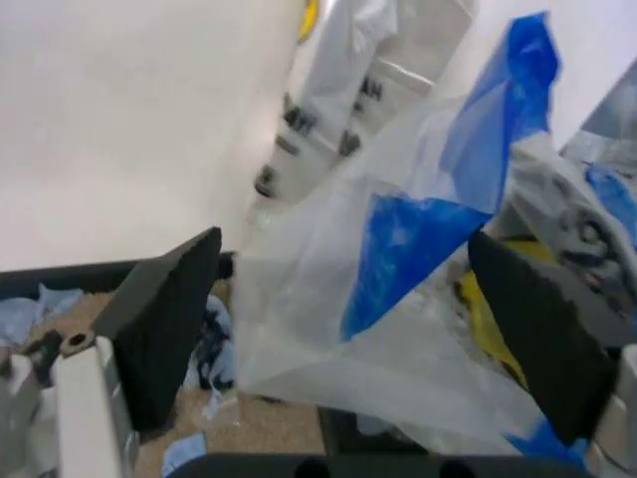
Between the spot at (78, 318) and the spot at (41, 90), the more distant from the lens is the spot at (78, 318).
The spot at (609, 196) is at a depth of 21 inches.
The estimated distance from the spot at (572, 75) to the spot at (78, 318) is 31 inches.
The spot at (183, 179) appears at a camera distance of 16 inches.
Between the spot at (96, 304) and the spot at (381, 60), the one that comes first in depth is the spot at (381, 60).
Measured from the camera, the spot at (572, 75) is 20 inches away.
